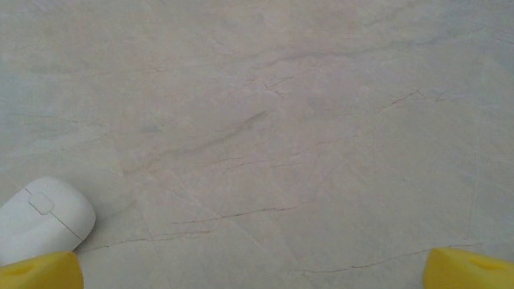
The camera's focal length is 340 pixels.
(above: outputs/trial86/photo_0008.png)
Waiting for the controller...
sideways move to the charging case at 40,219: 100 millimeters to the left
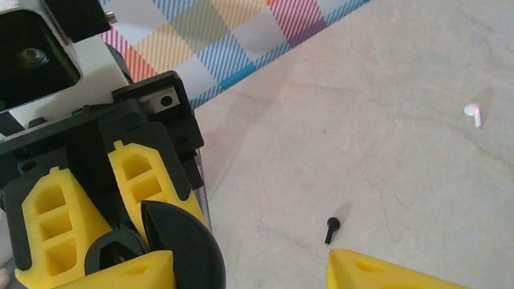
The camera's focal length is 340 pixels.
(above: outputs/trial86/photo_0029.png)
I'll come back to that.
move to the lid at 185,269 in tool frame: 18 millimeters to the left, 2 millimeters down, 1 millimeter forward
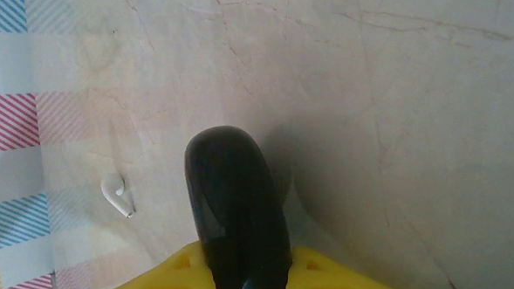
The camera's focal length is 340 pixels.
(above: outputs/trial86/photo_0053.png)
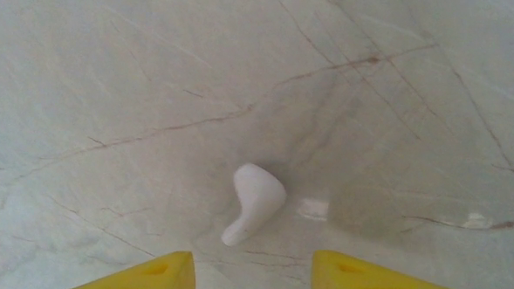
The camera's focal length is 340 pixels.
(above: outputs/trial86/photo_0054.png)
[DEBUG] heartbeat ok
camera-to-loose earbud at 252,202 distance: 107 millimeters
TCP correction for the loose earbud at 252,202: 0 millimeters to the right, 8 millimeters up
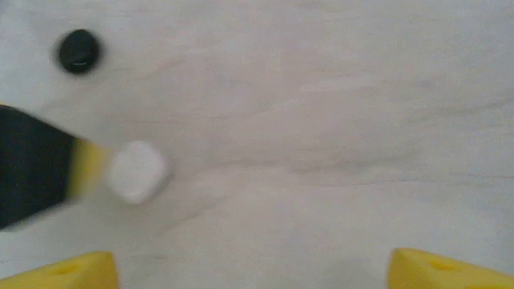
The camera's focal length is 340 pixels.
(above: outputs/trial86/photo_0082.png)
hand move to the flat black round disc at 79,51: 168 millimeters to the left, 2 millimeters up, 271 millimeters forward
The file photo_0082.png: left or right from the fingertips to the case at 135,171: Left
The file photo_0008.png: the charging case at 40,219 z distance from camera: 162 millimeters
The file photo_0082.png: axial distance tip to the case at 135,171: 179 millimeters
